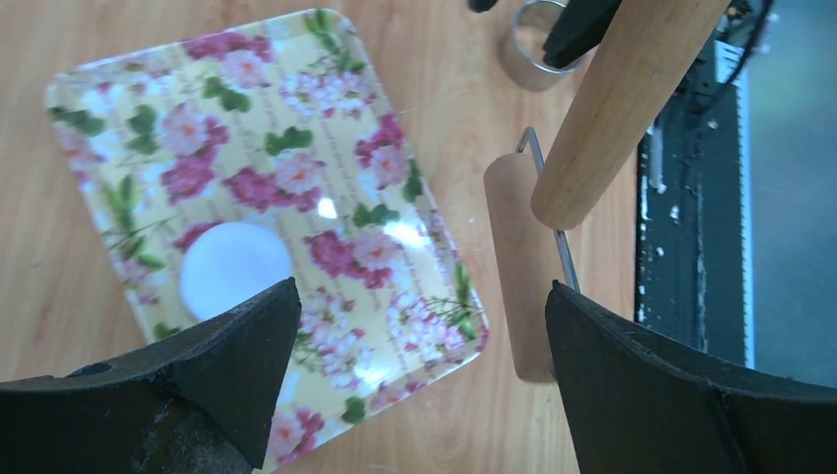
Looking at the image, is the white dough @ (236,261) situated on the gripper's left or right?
left
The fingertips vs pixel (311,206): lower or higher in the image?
lower
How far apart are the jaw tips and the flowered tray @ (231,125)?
roughly 238 millimetres
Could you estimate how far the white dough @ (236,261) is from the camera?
roughly 282 millimetres
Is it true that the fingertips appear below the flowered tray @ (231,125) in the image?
yes
